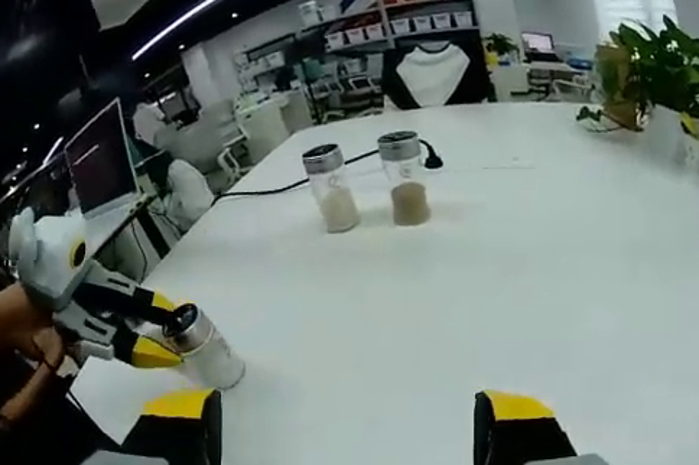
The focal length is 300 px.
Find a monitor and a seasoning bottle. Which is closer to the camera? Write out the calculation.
Monitor: pixel (98, 162), depth ≈ 53.6 cm
Seasoning bottle: pixel (324, 162), depth ≈ 38.7 cm
Comparison: 38.7 < 53.6
Closer: seasoning bottle
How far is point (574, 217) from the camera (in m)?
0.335
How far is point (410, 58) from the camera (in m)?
1.038
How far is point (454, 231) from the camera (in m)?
0.381
